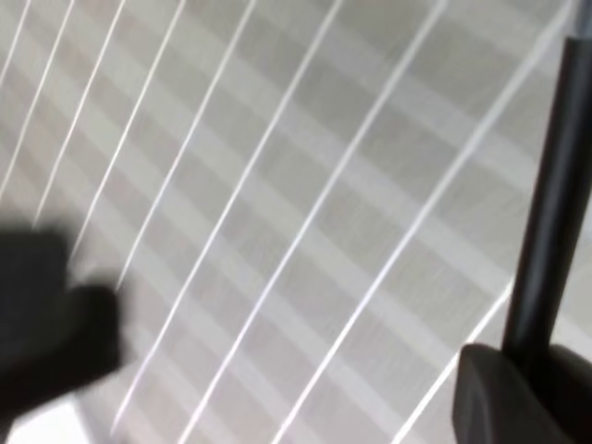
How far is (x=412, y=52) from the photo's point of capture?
246 mm

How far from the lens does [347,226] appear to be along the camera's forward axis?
10.48 inches

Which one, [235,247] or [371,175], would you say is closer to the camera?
[371,175]

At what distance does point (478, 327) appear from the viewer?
0.234 m

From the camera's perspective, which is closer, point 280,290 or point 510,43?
point 510,43

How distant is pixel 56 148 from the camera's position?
384mm

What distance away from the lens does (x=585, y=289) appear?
0.694 feet

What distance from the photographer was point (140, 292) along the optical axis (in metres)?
0.350

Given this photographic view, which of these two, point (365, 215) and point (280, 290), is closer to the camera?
point (365, 215)

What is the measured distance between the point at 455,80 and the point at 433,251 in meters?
0.072

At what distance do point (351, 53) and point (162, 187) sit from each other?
13.8cm

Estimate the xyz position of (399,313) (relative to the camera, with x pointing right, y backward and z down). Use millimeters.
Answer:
(51, -253, 33)

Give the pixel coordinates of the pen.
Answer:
(550,203)

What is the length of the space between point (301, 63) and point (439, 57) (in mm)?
70

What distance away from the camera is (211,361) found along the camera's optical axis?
0.323 metres

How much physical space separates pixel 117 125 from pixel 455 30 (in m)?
0.212

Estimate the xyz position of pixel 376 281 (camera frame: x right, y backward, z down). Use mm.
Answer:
(42, -259, 20)

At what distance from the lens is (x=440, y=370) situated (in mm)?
243
